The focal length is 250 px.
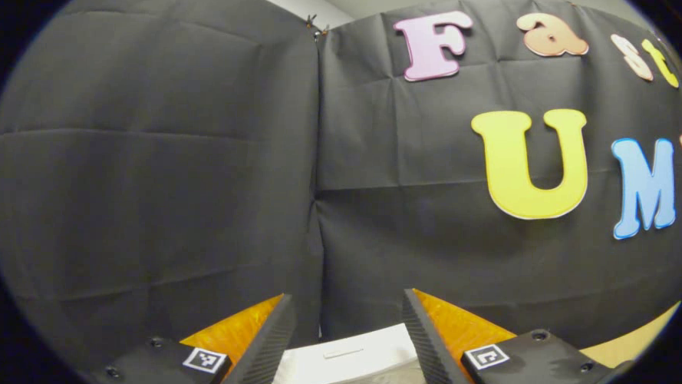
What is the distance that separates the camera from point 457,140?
0.60 meters

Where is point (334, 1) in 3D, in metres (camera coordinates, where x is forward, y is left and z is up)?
(1.993, 0.104, 2.460)

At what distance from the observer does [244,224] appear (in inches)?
25.27

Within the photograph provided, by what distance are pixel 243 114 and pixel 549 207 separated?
89.9 centimetres

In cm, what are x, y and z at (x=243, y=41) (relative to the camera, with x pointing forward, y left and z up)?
(66.0, 34.9, 59.5)

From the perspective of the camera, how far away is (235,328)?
9.8 cm

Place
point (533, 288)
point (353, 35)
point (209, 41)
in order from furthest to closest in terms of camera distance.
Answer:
point (353, 35)
point (209, 41)
point (533, 288)

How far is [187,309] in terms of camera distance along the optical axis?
1.531 feet

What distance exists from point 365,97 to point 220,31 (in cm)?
59.6

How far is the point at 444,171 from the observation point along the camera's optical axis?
61.7cm

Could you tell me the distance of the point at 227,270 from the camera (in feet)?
1.90

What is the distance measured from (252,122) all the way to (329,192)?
35.9 centimetres

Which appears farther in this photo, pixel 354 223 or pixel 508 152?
pixel 354 223

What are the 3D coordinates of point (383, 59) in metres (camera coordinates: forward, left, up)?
(0.782, -0.157, 0.561)

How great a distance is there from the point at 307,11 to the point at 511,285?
8.945 ft

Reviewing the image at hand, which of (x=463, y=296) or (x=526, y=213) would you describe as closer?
(x=526, y=213)

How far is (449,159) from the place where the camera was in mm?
612

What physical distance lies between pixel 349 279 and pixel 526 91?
84.6 centimetres

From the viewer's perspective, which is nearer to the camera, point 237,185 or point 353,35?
point 237,185

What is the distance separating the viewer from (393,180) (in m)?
0.70

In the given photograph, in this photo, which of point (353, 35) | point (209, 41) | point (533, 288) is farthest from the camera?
point (353, 35)

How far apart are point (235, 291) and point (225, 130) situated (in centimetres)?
50.8

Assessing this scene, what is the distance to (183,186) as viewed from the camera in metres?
0.52
